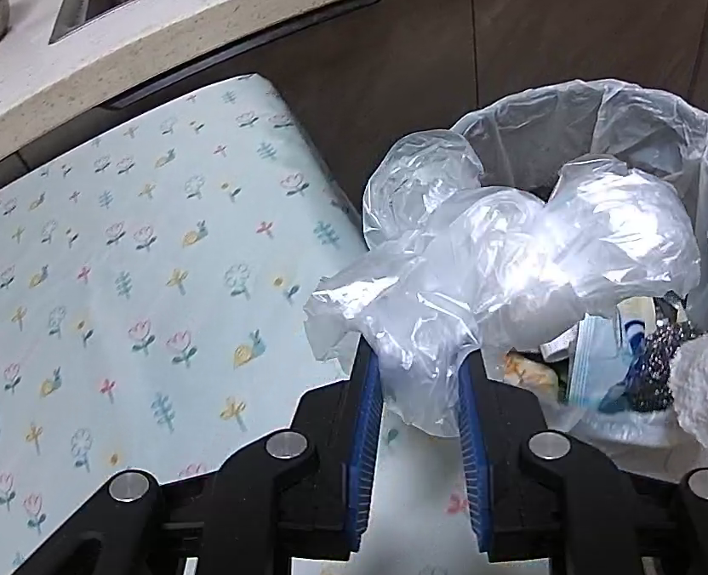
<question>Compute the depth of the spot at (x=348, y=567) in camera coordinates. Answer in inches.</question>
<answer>7.8in or so.</answer>
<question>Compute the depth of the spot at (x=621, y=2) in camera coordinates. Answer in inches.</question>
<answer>22.9in or so.</answer>
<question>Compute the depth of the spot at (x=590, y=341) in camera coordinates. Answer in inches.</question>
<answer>10.6in or so.</answer>
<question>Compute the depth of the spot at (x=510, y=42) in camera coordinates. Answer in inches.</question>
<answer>22.3in or so.</answer>
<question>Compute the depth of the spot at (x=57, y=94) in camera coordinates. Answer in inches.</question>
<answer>15.5in or so.</answer>
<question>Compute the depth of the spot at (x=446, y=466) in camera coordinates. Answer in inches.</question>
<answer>8.4in or so.</answer>
